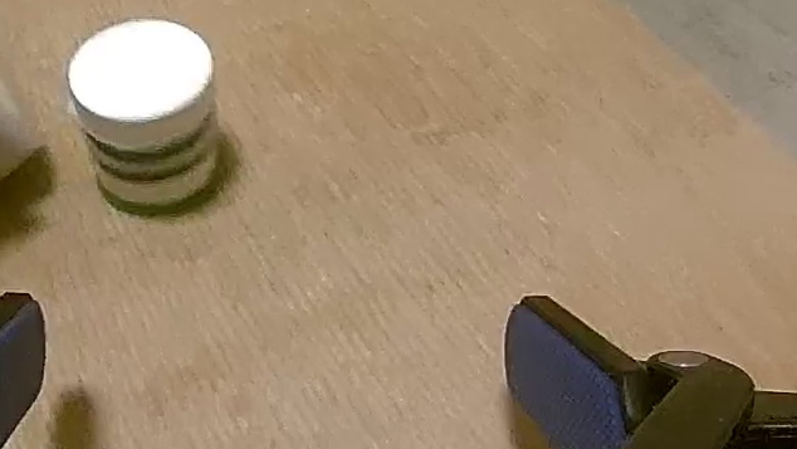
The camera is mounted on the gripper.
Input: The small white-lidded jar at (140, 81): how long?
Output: 4.2 centimetres
